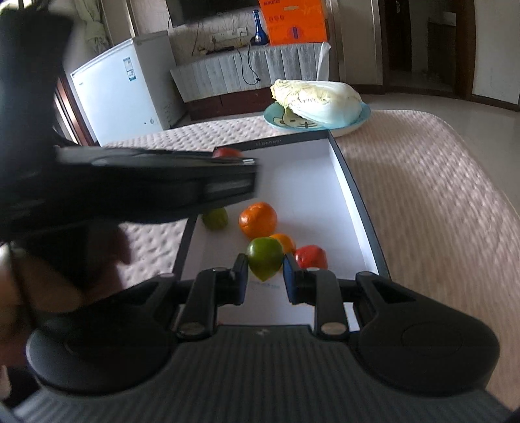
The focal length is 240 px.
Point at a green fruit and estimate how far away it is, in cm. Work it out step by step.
Position in the image: (263, 262)
Endpoints: (261, 237), (270, 277)
Apparent span = √((270 - 261)² + (277 - 237)²) = 41 px
Physical span ≈ 2.6 cm
Depth = focal length · physical span / apparent span = 240 · 2.6 / 41 = 15.2 cm
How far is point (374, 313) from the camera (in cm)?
6.2
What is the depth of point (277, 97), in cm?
47.2
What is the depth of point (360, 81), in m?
1.789
